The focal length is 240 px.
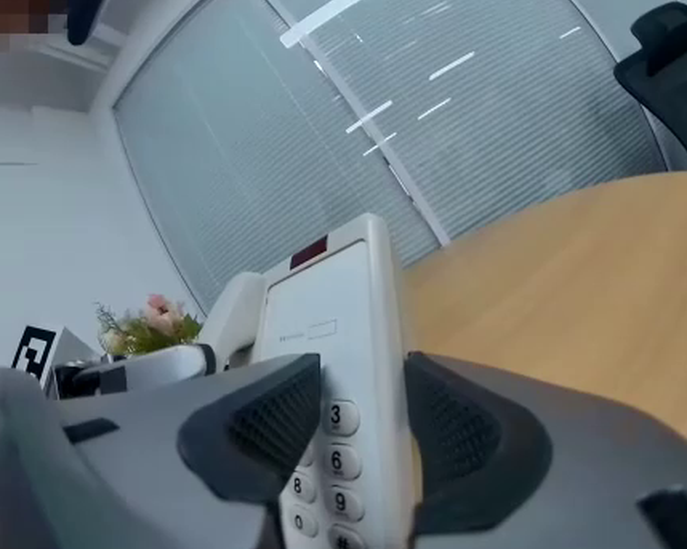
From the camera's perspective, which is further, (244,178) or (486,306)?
(244,178)

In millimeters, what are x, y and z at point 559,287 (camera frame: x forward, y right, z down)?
(246, 275, 26)

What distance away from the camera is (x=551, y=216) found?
0.409 m

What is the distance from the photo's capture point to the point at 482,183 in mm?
702

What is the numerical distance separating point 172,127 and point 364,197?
0.976m

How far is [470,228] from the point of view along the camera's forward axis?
29.71 inches

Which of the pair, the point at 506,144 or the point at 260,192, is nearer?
the point at 506,144

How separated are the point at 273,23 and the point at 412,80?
64.4 cm

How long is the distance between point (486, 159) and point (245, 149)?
89.7 centimetres

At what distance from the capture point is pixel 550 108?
0.557 m

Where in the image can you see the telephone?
[346,359]

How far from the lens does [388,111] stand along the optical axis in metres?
0.694

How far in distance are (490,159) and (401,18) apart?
24.52 inches

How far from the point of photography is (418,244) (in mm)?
816

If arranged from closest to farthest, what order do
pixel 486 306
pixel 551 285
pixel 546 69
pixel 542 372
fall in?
pixel 542 372
pixel 551 285
pixel 486 306
pixel 546 69

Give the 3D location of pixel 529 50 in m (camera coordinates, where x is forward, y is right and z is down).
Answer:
(0.499, 0.671, -0.790)

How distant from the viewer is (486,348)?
26.2 centimetres

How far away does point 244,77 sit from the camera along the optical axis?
75.4cm
